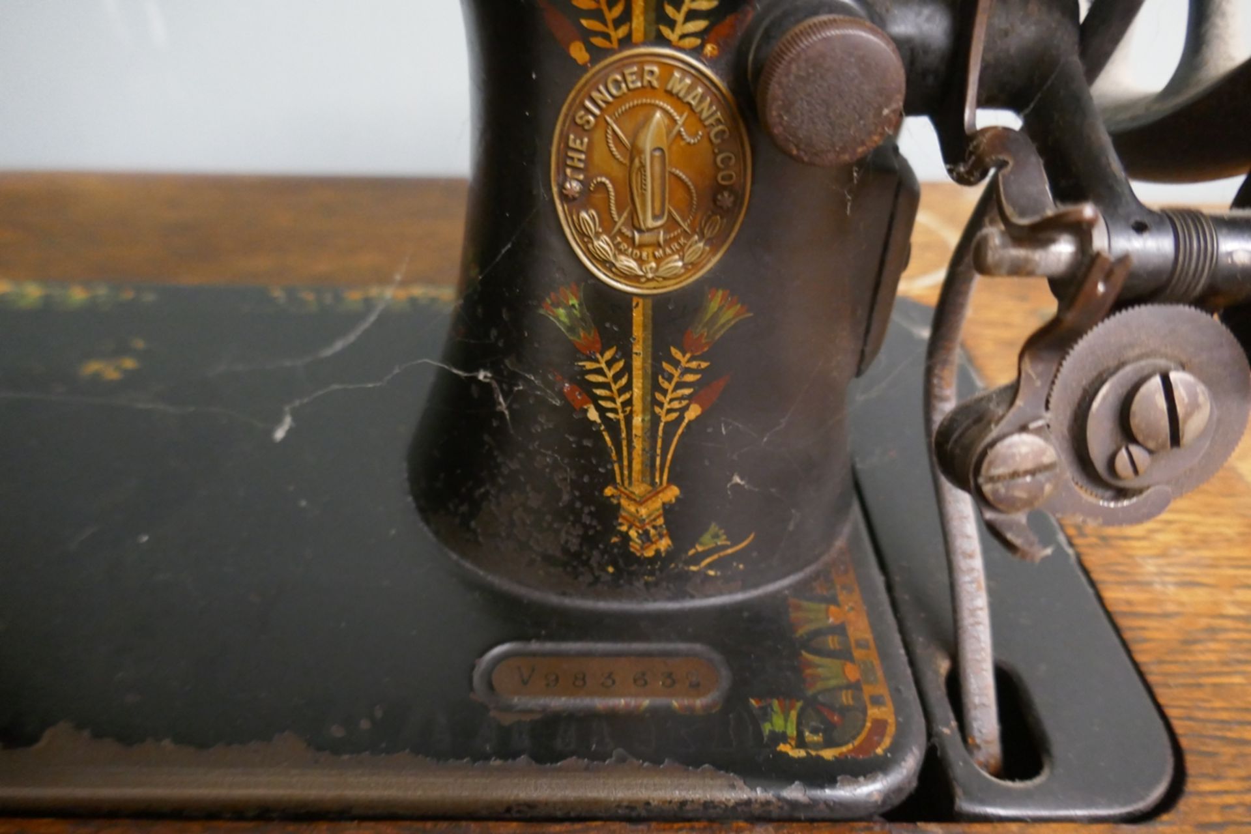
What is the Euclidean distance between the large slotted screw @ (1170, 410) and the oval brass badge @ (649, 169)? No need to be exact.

9 cm

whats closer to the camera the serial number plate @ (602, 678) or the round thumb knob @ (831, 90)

the round thumb knob

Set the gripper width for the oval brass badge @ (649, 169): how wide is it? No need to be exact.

3 cm

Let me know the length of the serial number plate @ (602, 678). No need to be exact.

5 cm

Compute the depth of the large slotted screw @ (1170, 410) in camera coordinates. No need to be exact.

22 cm

